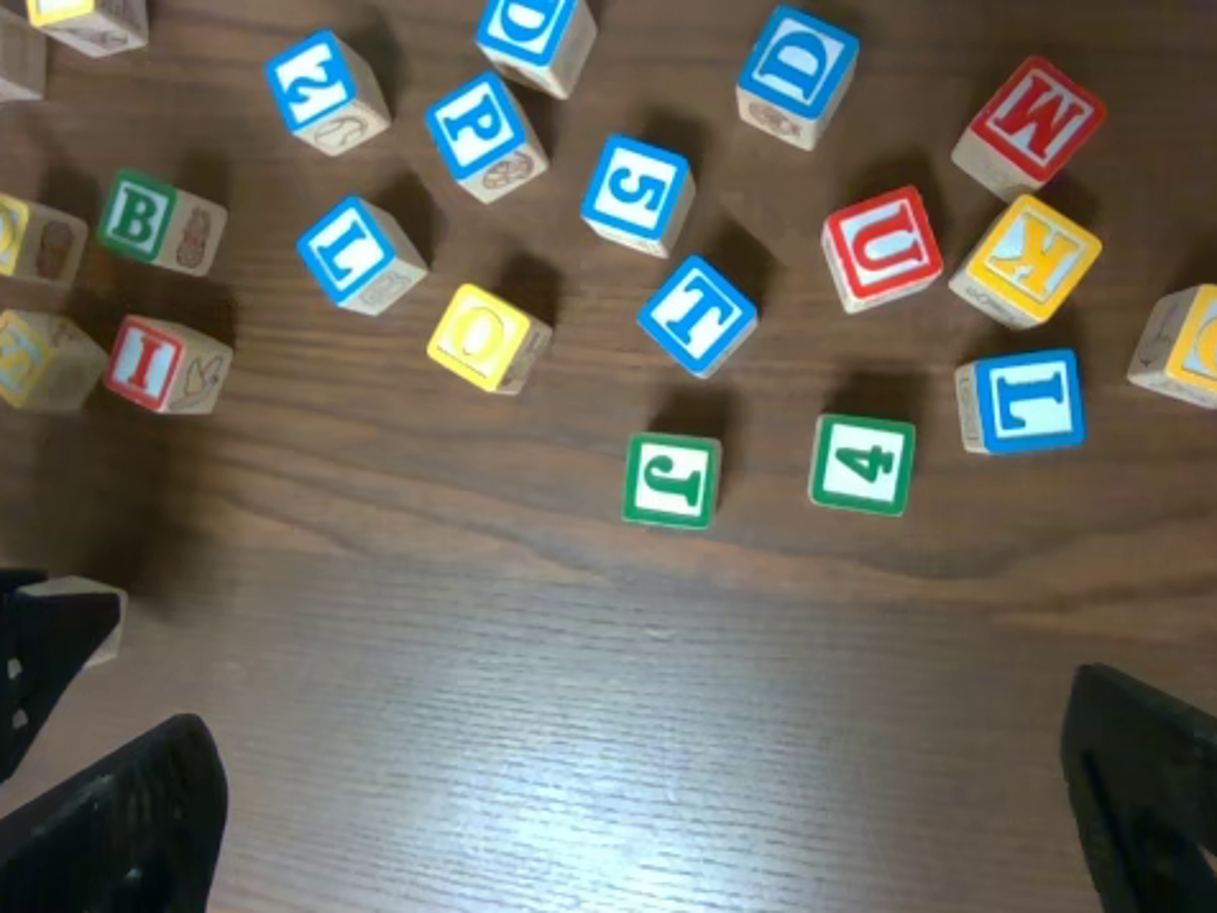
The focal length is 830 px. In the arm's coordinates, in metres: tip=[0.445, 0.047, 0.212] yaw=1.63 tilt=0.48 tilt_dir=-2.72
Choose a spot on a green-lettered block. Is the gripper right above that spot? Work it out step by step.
Green-lettered block: pixel (668, 459)
Spot straight below the gripper: (722, 561)
Gap right in the image ≈ -0.017 m
Gap up in the image ≈ 0.038 m
Image right, in the arm's axes = (cos(yaw), sin(yaw)) = (cos(1.63), sin(1.63)) = (-0.059, 0.998)
Image up, in the arm's axes = (-sin(yaw), cos(yaw)) = (-0.998, -0.059)
Move = gap right × image right + gap up × image up = -0.017 × (-0.059, 0.998) + 0.038 × (-0.998, -0.059) = (-0.037, -0.019) m
Goal = tip + move = (0.445, 0.047) + (-0.037, -0.019) = (0.408, 0.028) m
Distance to move = √((-0.037)² + (-0.019)²) = 0.042 m
Lined up (within 0.02 m)? 0.042 ≥ 0.02, so no
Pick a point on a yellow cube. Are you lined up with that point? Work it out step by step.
Yellow cube: pixel (1034, 257)
Spot straight below the gripper: (722, 561)
Gap right in the image ≈ 0.099 m
Gap up in the image ≈ 0.102 m
Image right, in the arm's axes = (cos(yaw), sin(yaw)) = (cos(1.63), sin(1.63)) = (-0.059, 0.998)
Image up, in the arm's axes = (-sin(yaw), cos(yaw)) = (-0.998, -0.059)
Move = gap right × image right + gap up × image up = 0.099 × (-0.059, 0.998) + 0.102 × (-0.998, -0.059) = (-0.108, 0.093) m
Goal = tip + move = (0.445, 0.047) + (-0.108, 0.093) = (0.337, 0.140) m
Distance to move = √((-0.108)² + 0.093²) = 0.143 m
Lined up (within 0.02 m)? 0.143 ≥ 0.02, so no
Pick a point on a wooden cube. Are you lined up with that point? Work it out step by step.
Wooden cube: pixel (170, 361)
Spot straight below the gripper: (722, 561)
Gap right in the image ≈ -0.210 m
Gap up in the image ≈ 0.076 m
Image right, in the arm's axes = (cos(yaw), sin(yaw)) = (cos(1.63), sin(1.63)) = (-0.059, 0.998)
Image up, in the arm's axes = (-sin(yaw), cos(yaw)) = (-0.998, -0.059)
Move = gap right × image right + gap up × image up = -0.210 × (-0.059, 0.998) + 0.076 × (-0.998, -0.059) = (-0.063, -0.214) m
Goal = tip + move = (0.445, 0.047) + (-0.063, -0.214) = (0.382, -0.167) m
Distance to move = √((-0.063)² + (-0.214)²) = 0.223 m
Lined up (within 0.02 m)? 0.223 ≥ 0.02, so no
